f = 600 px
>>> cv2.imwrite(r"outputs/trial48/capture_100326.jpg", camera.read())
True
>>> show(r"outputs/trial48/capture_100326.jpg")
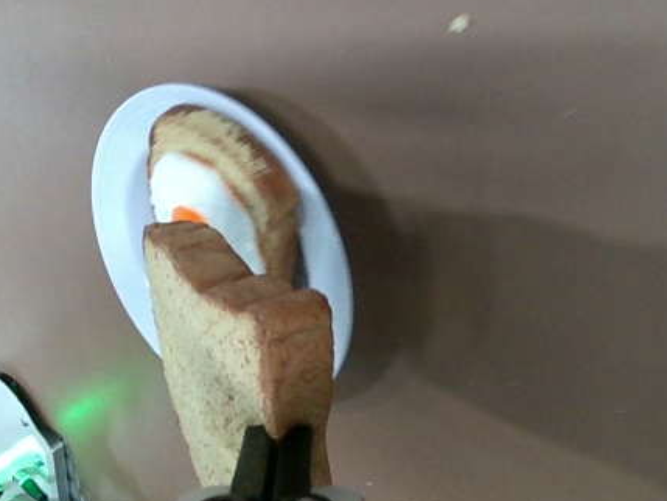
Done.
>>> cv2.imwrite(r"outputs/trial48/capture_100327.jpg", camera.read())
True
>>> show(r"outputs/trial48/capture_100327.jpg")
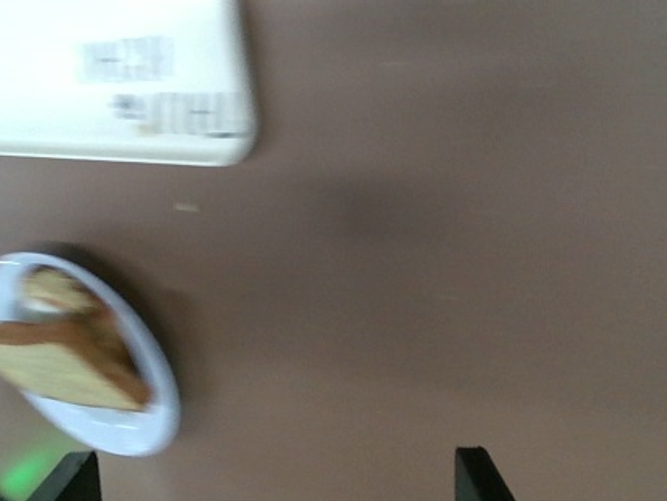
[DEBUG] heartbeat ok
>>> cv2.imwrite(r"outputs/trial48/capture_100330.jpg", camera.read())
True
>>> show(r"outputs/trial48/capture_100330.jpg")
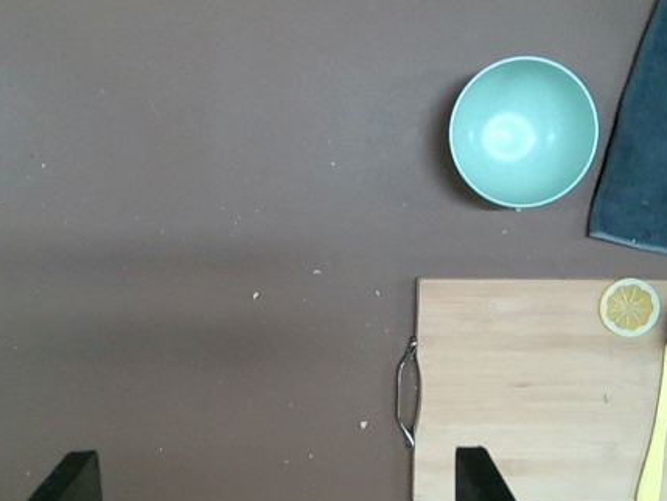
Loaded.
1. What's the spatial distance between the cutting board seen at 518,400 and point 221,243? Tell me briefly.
It comes to 13.2 inches.
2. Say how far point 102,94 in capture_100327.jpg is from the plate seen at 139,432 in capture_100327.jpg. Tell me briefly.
Just about 12.1 inches.
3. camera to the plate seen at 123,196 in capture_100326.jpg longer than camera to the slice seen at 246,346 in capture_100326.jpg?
Yes
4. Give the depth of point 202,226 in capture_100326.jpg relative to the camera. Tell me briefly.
The depth is 8.5 inches.
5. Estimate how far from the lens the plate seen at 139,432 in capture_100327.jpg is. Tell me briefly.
Approximately 21.7 inches.
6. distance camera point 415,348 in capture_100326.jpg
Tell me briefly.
Roughly 13.7 inches.
